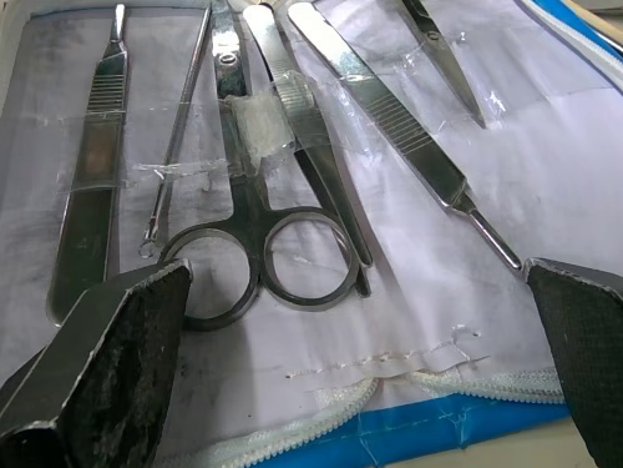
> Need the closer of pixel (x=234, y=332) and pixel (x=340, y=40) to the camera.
pixel (x=234, y=332)
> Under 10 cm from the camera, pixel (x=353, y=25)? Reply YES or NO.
NO
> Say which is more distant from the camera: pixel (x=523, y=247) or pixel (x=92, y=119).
pixel (x=92, y=119)
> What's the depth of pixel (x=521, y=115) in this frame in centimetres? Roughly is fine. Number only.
13
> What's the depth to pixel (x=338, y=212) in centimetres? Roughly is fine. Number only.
11
